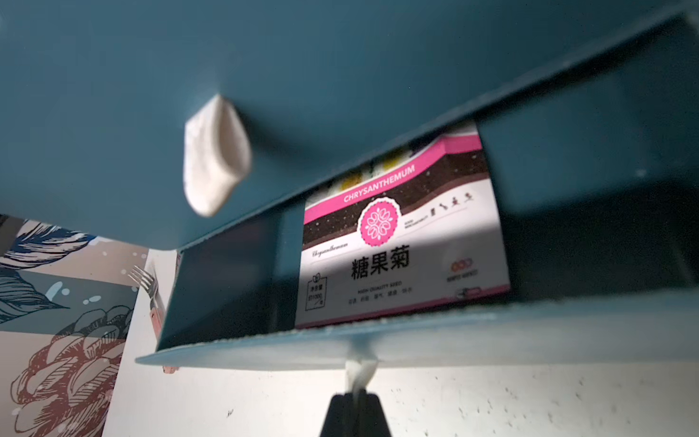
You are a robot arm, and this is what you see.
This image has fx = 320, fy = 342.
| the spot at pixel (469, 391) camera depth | 19.3cm. |
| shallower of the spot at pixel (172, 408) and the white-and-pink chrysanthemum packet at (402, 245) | The white-and-pink chrysanthemum packet at (402, 245). |
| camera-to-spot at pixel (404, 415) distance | 21.1cm. |
